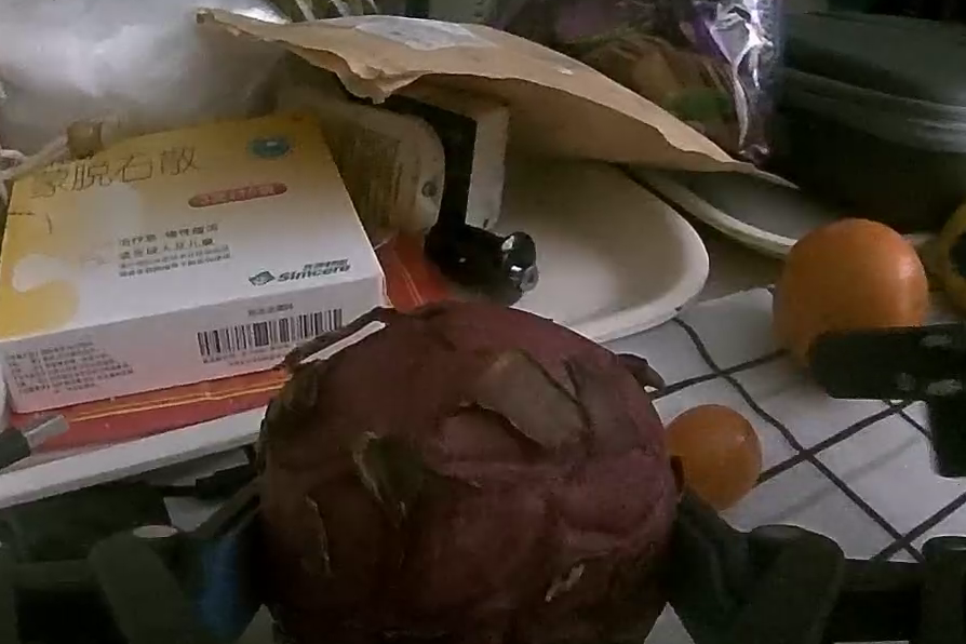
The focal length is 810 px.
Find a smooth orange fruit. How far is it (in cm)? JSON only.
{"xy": [719, 452], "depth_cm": 18.6}
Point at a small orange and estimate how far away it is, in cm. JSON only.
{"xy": [850, 276], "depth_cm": 21.8}
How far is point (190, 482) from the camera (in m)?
0.18
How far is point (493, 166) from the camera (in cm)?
28.3
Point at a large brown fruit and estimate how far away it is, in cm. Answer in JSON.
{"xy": [466, 481], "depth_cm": 10.5}
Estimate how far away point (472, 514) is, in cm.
10.3
